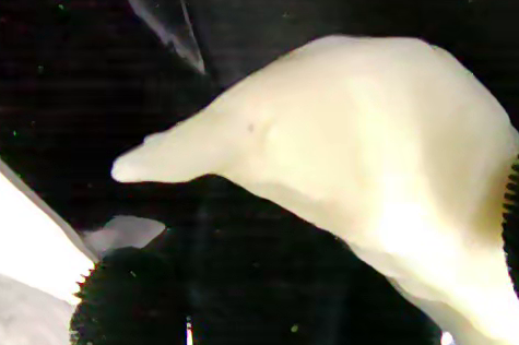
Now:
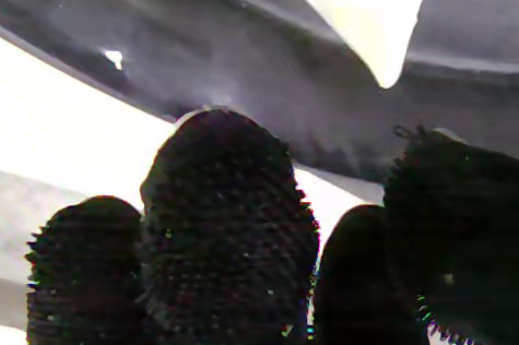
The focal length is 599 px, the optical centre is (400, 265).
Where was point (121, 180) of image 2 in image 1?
out of view
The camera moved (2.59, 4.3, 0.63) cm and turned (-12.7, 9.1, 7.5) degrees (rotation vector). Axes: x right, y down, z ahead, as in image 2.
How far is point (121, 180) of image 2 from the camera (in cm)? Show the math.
Same point in image 1: out of view, so can't triangulate
Estimated depth ≈ 31.0 cm
